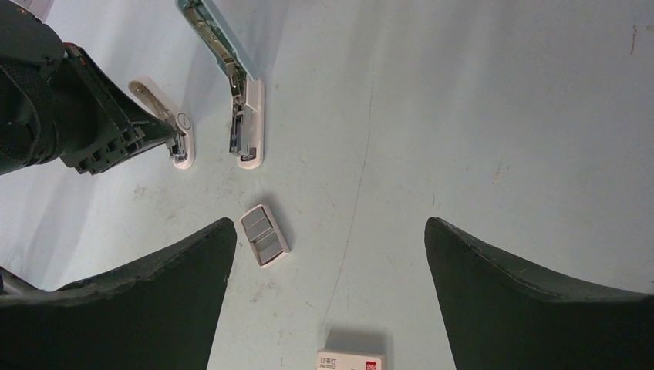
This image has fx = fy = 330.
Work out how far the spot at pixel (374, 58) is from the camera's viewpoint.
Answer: 334 mm.
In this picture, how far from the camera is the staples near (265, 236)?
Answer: 321 mm.
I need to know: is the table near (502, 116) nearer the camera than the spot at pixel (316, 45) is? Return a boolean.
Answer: True
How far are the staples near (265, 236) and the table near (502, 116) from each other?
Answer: 237 mm.
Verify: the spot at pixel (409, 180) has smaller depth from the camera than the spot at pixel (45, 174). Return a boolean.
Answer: True
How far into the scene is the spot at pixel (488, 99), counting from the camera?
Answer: 284 mm.
